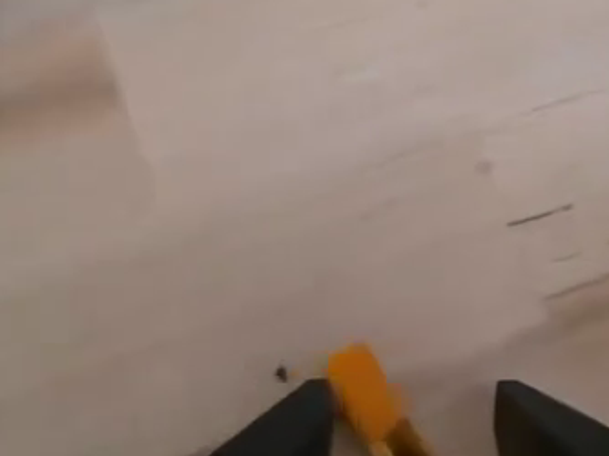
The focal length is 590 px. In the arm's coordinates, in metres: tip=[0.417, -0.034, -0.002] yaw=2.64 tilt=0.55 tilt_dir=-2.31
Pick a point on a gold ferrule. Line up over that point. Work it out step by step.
Gold ferrule: pixel (394, 447)
Going straight down, the gripper lands at: (416, 411)
Offset right in the picture ≈ -0.004 m
Offset up in the picture ≈ -0.007 m
Picture right, in the arm's axes = (cos(yaw), sin(yaw)) = (cos(2.64), sin(2.64)) = (-0.877, 0.481)
Picture up, in the arm's axes = (-sin(yaw), cos(yaw)) = (-0.481, -0.877)
Move = offset right × picture right + offset up × picture up = -0.004 × (-0.877, 0.481) + (-0.007) × (-0.481, -0.877) = (0.007, 0.004) m
Target = tip + move = (0.417, -0.034) + (0.007, 0.004) = (0.424, -0.030) m
Length of the move = √(0.007² + 0.004²) = 0.008 m
Lined up before moving (within 0.02 m)? 0.008 < 0.02, so yes
